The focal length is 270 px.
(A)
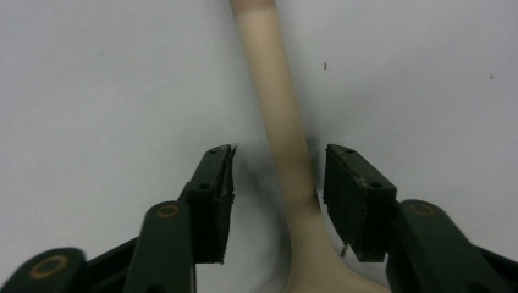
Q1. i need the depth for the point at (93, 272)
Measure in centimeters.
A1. 6.1

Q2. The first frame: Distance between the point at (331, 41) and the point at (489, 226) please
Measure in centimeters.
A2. 13.3

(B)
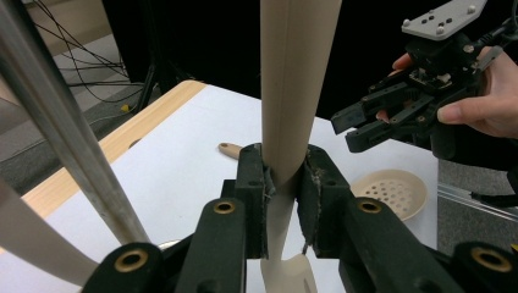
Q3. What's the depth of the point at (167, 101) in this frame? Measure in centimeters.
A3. 63.8

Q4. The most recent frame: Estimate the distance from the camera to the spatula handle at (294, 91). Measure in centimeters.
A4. 6.8

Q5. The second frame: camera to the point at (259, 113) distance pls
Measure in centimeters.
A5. 57.4

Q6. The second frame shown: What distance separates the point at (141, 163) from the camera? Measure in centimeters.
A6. 47.3

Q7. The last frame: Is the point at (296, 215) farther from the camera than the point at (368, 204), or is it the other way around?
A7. point at (296, 215)

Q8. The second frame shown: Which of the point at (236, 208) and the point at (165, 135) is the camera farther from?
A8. point at (165, 135)

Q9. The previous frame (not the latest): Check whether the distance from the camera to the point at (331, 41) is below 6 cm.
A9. nope

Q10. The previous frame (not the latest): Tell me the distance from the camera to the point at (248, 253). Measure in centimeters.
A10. 14.9

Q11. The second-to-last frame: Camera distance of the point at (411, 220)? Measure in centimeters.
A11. 6.4

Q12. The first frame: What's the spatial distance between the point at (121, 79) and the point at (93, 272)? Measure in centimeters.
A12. 9.6

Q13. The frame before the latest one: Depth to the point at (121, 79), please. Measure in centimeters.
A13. 12.9

